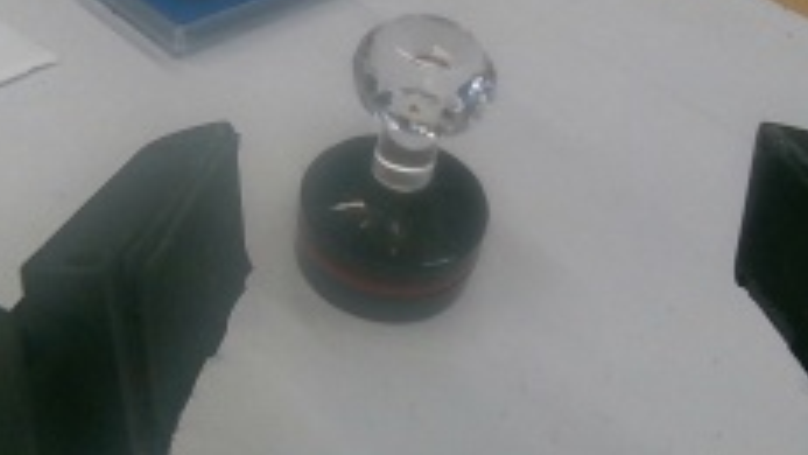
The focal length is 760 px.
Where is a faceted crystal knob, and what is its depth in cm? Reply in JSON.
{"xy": [421, 64], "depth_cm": 17.7}
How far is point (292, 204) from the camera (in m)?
0.23
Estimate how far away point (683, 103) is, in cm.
33.0
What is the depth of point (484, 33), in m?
0.34
